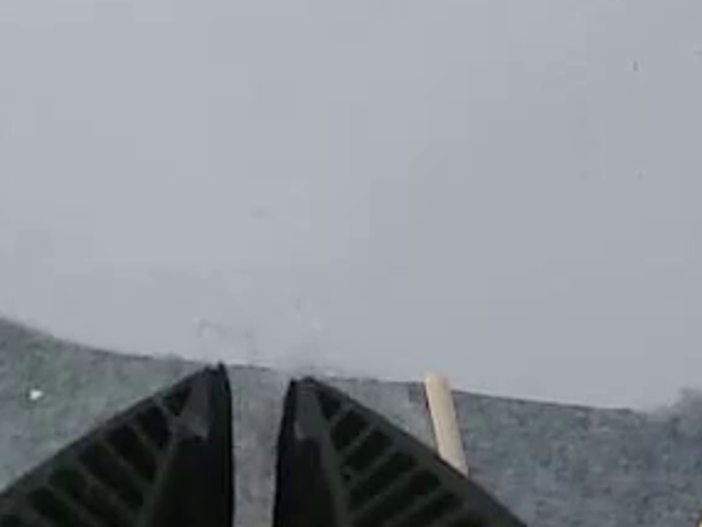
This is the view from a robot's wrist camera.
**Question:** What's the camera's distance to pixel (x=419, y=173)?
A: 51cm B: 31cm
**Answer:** A

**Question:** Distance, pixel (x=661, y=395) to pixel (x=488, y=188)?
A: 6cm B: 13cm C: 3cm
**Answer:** B

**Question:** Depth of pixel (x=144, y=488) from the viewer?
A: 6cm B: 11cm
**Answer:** B

